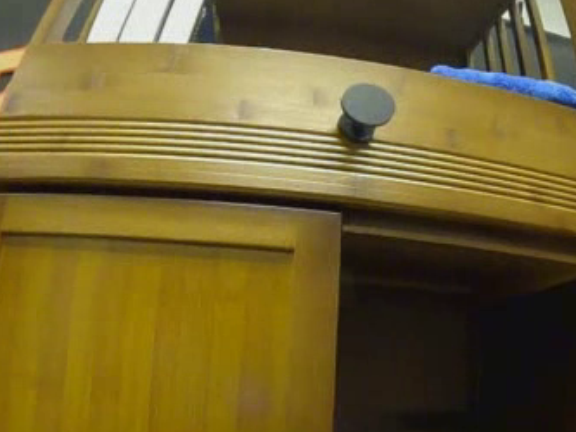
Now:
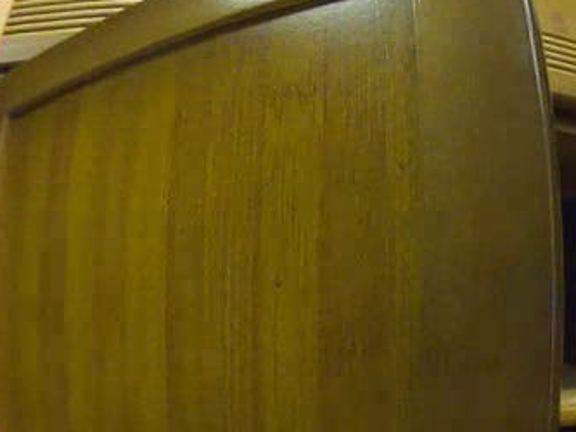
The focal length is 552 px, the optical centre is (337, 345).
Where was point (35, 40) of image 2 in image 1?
[6, 160]
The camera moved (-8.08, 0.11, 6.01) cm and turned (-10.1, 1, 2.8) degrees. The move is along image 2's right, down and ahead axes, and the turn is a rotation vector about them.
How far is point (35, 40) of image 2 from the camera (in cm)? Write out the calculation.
Match in image 1: (6, 160)
Lens distortion: too large to triangulate
Depth ≈ 23.2 cm
